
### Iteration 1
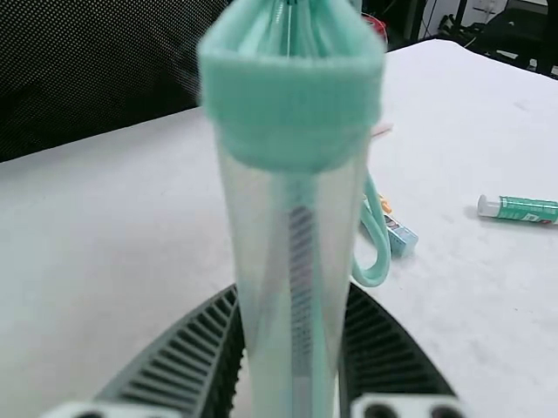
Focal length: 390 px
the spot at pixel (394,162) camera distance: 0.420m
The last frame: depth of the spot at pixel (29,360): 0.265m

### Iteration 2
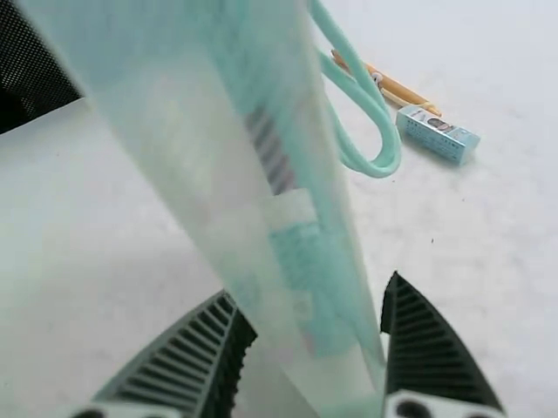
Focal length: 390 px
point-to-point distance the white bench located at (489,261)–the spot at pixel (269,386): 0.121m

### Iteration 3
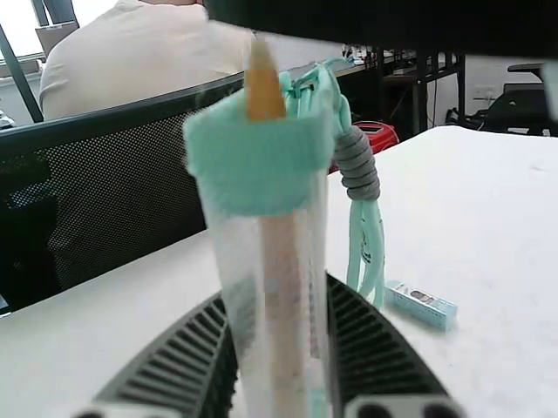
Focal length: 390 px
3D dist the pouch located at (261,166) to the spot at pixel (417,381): 0.057m

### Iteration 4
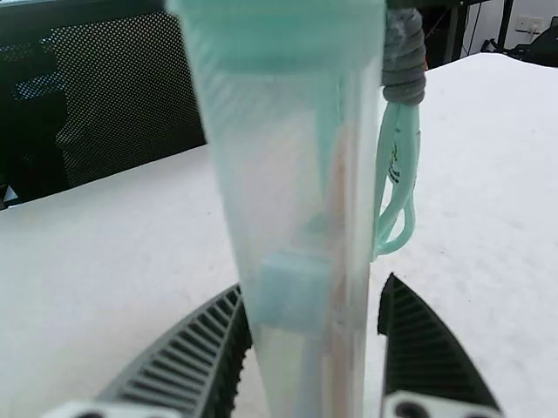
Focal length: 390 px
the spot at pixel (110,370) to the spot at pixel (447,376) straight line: 0.232m
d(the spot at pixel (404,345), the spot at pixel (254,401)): 0.152m
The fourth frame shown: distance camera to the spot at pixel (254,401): 0.218m
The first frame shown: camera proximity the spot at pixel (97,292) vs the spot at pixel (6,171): the spot at pixel (97,292)
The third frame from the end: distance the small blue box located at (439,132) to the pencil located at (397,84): 0.064m
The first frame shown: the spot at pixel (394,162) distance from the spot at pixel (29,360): 0.363m
